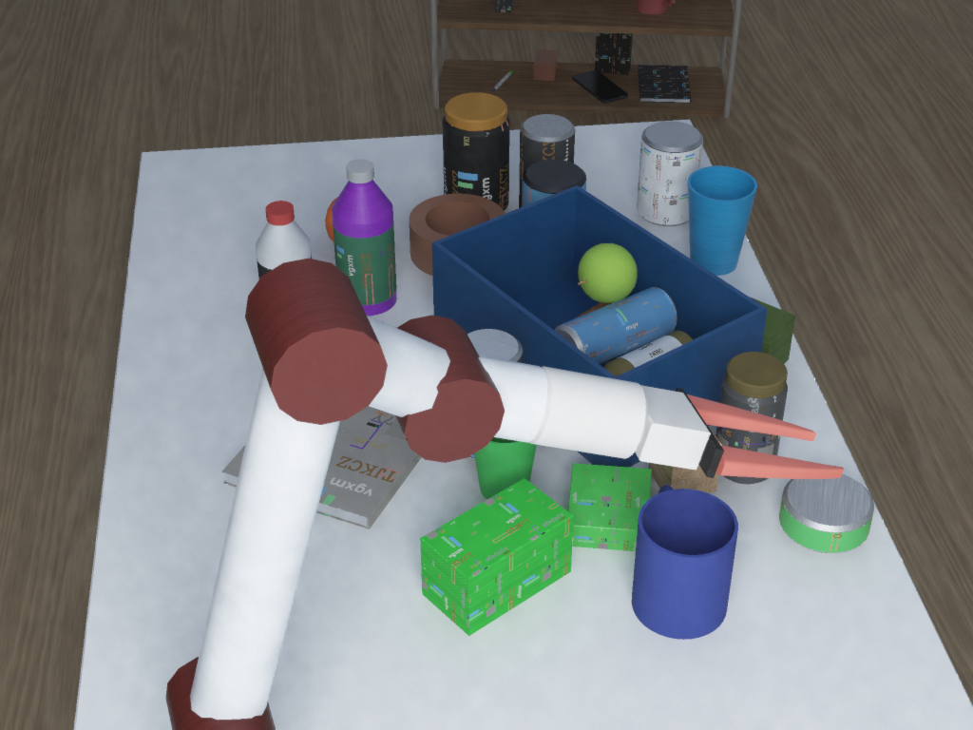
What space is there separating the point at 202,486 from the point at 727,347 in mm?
536

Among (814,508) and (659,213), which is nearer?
(814,508)

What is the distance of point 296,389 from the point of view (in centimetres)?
88.1

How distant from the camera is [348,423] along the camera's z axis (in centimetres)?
153.0

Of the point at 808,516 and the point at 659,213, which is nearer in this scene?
the point at 808,516

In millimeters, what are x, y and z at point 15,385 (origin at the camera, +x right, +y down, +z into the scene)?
(-848, 37, 2716)

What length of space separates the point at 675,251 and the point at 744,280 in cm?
19.9

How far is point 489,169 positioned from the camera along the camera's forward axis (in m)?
1.821

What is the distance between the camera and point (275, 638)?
1.018 metres

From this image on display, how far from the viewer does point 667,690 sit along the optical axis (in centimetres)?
127.4

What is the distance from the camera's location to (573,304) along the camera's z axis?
67.65 inches

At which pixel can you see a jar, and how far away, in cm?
(477,147), 179.9 cm

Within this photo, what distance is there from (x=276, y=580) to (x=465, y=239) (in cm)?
71.0

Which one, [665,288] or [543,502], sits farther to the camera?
[665,288]

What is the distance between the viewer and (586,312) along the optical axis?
1.613 metres

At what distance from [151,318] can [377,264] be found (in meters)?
0.266

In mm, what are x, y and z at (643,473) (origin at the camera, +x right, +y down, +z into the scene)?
(151, 105, 1451)

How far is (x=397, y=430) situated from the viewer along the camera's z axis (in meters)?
1.522
